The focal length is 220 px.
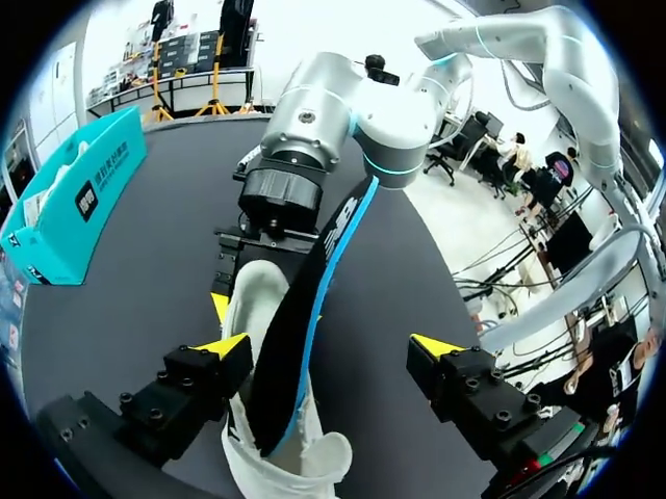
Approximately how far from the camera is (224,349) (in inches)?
3.21

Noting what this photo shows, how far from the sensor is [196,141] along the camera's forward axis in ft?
1.52

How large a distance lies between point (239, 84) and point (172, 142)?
2474 mm

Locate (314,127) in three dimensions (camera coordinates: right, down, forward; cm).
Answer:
(-1.7, -13.2, 20.0)

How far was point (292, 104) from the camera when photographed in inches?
7.79

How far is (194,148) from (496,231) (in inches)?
119.01

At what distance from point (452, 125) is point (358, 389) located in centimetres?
343.6

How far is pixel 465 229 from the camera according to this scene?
1.96 meters

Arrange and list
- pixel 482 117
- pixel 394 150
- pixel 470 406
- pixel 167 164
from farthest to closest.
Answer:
pixel 482 117
pixel 167 164
pixel 394 150
pixel 470 406

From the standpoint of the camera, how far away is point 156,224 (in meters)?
0.29

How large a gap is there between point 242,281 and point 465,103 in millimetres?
4200

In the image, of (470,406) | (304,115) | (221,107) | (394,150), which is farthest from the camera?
(221,107)

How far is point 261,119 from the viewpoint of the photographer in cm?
61.3

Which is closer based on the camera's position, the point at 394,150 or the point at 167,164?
the point at 394,150

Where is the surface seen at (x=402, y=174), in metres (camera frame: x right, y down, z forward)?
(0.104, -0.119, 0.296)

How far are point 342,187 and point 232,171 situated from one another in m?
0.25

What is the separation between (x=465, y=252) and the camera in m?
1.74

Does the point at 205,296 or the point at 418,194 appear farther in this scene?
the point at 418,194

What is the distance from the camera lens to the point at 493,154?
2.70 m

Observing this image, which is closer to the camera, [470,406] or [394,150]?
[470,406]

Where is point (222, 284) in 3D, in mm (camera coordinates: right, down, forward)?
(-111, 30, 204)

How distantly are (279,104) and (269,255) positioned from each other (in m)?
0.21

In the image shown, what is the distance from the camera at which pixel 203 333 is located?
0.23 meters
